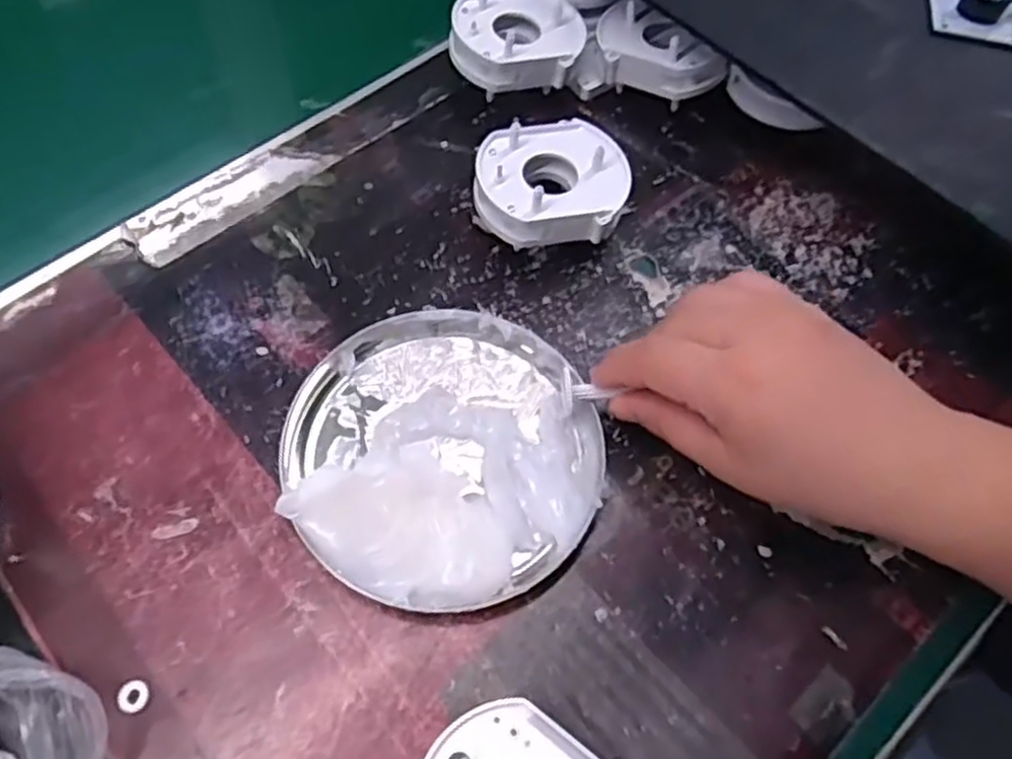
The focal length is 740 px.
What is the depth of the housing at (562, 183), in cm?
35.7
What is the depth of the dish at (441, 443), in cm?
30.2
